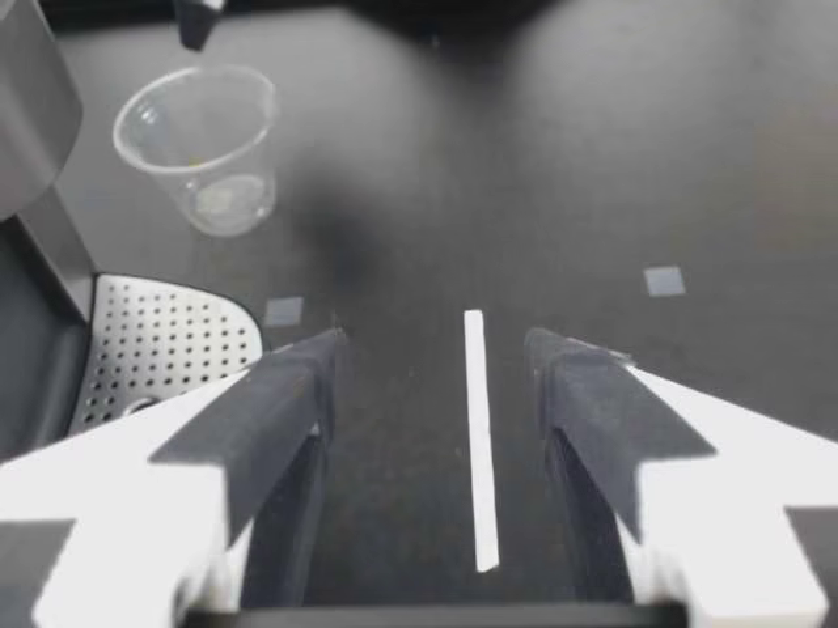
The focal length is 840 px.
required jaw opening for the cup at pixel column 193, row 130:
0.082 metres.
